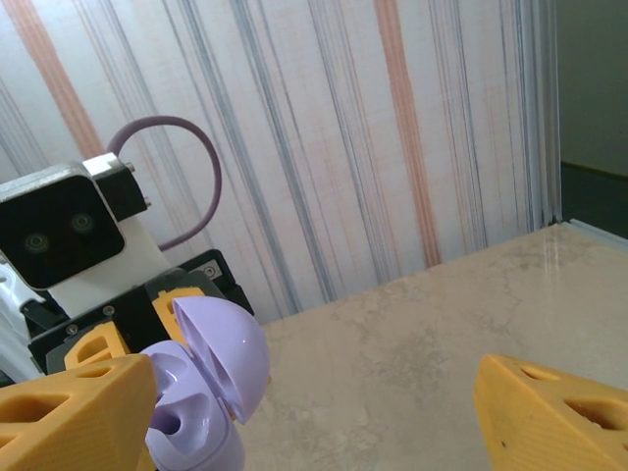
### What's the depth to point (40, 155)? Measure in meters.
0.621

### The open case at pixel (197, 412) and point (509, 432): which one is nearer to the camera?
point (509, 432)

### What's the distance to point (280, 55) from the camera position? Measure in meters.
0.624

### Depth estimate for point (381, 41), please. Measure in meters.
0.640

